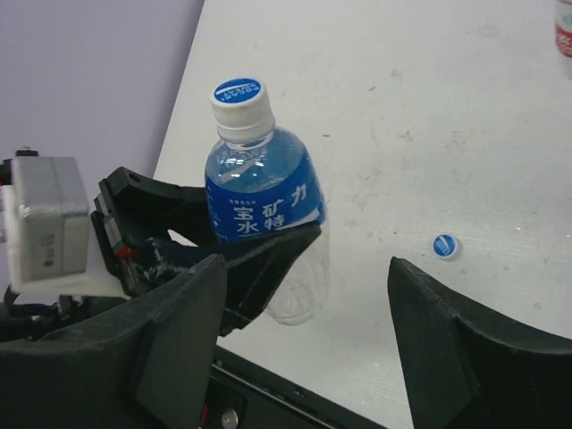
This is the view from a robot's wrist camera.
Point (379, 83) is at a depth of 21.3 inches.
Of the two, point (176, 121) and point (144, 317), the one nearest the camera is point (144, 317).
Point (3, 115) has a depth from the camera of 24.4 inches.
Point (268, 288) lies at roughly 10.4 inches from the camera.
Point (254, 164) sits 8.6 inches from the camera.
